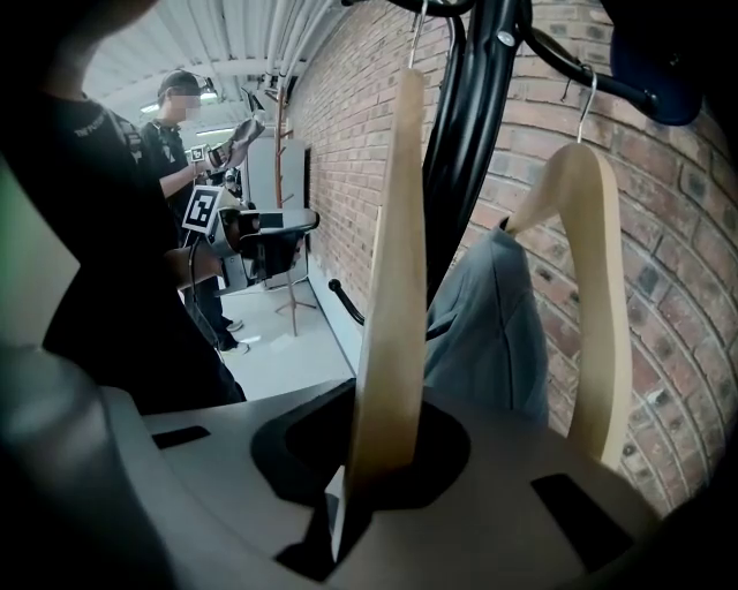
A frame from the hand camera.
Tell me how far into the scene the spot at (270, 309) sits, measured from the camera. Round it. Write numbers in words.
one hundred fifty-eight centimetres
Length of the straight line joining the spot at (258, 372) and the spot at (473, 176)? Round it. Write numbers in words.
one hundred forty-six centimetres
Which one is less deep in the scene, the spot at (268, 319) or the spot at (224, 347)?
the spot at (224, 347)
